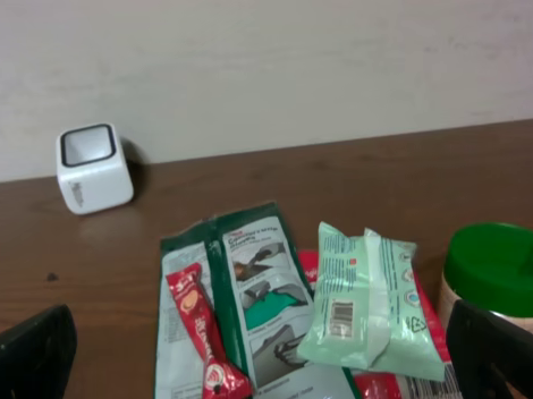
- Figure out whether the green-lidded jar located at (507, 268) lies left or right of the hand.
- Right.
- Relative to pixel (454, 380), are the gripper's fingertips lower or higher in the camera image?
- Higher.
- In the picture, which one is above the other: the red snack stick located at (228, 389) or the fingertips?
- The fingertips.
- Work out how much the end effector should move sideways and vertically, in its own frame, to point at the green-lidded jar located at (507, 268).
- 15.1 cm to the right, 5.6 cm down.
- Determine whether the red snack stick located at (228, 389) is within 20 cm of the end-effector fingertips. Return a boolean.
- True
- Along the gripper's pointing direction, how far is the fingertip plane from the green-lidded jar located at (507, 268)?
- 11.3 cm.
